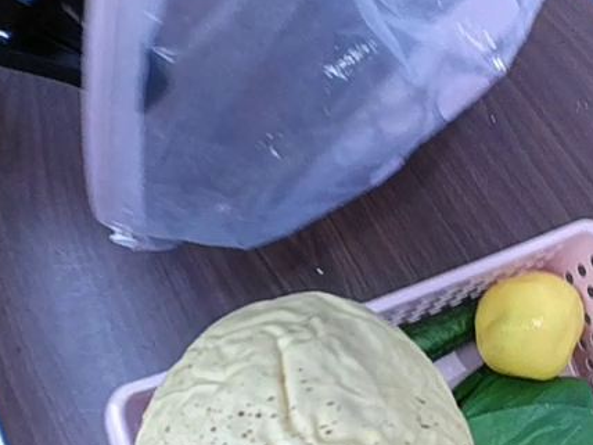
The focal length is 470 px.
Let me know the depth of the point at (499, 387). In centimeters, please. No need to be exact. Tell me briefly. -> Seen from the camera, the point at (499, 387) lies at a depth of 24 centimeters.
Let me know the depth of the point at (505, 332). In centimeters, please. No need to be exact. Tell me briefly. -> Seen from the camera, the point at (505, 332) lies at a depth of 23 centimeters.
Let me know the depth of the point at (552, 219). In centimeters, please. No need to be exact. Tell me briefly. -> Seen from the camera, the point at (552, 219) lies at a depth of 32 centimeters.
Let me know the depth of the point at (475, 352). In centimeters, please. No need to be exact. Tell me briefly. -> Seen from the camera, the point at (475, 352) lies at a depth of 28 centimeters.
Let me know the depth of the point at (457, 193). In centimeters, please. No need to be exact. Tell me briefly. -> Seen from the camera, the point at (457, 193) lies at a depth of 33 centimeters.
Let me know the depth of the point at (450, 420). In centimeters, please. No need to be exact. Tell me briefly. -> Seen from the camera, the point at (450, 420) lies at a depth of 8 centimeters.
